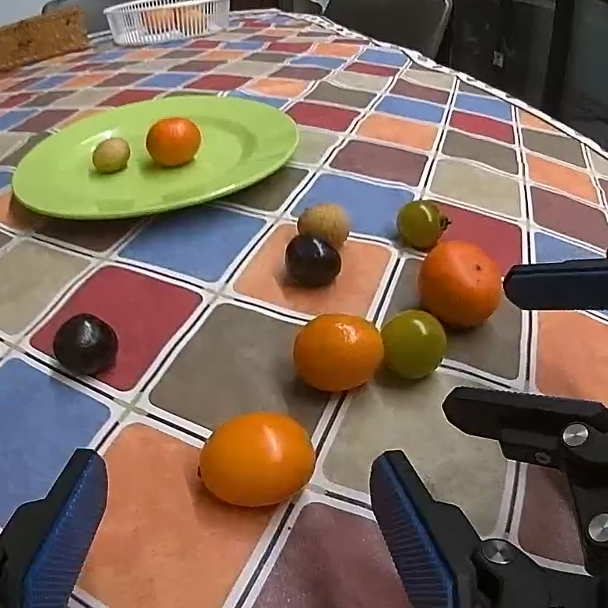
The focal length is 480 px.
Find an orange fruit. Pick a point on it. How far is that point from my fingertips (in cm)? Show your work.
Where the fingertips would meet: pixel (237, 459), depth ≈ 13.1 cm
Orange fruit: pixel (258, 456), depth ≈ 14.6 cm
Ahead = object depth − fingertip depth = 14.6 − 13.1 = 1.5 cm
Right of the fingertips ≈ 0.6 cm
Down from the fingertips ≈ 0.3 cm
Straight-line distance = √(ahead² + right² + down²) = √(1.5² + 0.6² + 0.3²) = 1.6 cm
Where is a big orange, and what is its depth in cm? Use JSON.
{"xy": [461, 281], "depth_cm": 19.3}
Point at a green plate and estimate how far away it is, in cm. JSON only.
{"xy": [249, 141], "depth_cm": 35.3}
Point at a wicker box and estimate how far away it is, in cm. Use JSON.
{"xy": [33, 39], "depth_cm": 77.6}
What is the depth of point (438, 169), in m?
0.330
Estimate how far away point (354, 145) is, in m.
0.363
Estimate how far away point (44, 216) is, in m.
0.314
